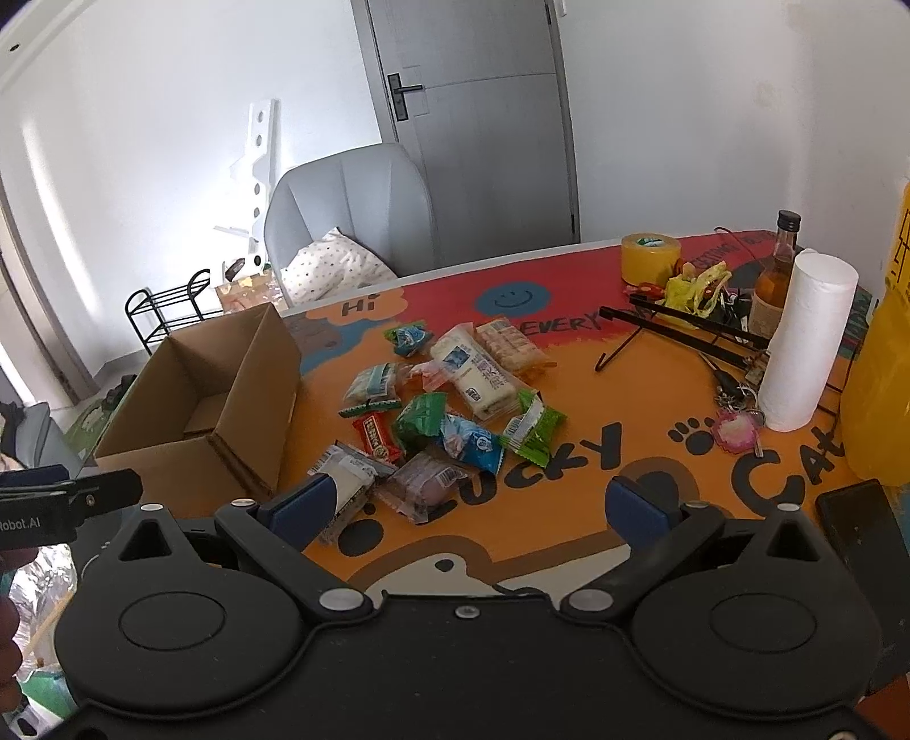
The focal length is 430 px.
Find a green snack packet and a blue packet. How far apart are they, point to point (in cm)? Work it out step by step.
Green snack packet: pixel (529, 432), depth: about 32.2 cm
Blue packet: pixel (466, 440), depth: about 32.0 cm
Difference across the image: about 4.9 cm
Depth difference = 32.2 - 32.0 = 0.2 cm
Straight-line distance = sqrt(difference across the image^2 + depth difference^2) = sqrt(4.9^2 + 0.2^2) = 4.9 cm
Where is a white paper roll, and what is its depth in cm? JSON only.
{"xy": [823, 283], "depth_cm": 20.7}
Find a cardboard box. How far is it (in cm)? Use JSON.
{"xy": [200, 425], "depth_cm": 42.0}
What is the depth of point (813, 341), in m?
0.235
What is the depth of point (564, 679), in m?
0.041
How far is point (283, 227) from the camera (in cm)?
102.7
